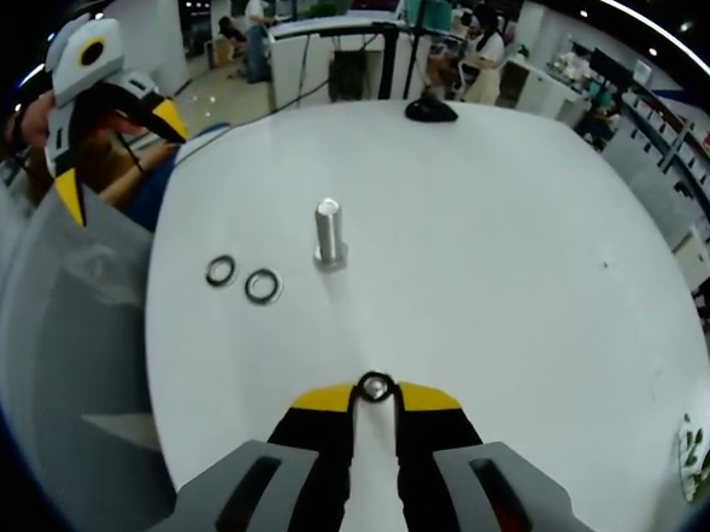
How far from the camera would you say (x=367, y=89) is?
6.228ft

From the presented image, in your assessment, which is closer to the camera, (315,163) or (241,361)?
(241,361)

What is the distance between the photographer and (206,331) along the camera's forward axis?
195 mm

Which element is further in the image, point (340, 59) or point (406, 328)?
point (340, 59)

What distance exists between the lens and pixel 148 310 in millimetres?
201

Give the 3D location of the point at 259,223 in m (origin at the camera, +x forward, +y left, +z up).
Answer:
(0.260, 0.103, 0.046)

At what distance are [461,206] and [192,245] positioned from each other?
315 millimetres

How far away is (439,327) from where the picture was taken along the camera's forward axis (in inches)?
8.01

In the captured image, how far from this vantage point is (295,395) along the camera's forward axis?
0.17m

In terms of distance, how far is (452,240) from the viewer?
25.5cm

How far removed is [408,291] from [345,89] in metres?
2.43

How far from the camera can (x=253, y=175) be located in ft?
1.00

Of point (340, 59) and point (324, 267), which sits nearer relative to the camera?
point (324, 267)

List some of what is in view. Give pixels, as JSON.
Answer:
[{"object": "small washer", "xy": [375, 390]}]

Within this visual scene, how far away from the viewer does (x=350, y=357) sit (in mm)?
190

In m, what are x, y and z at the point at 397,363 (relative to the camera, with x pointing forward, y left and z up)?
(0.187, -0.032, -0.076)

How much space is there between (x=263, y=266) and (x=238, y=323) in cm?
6.0

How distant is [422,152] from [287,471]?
38.8cm
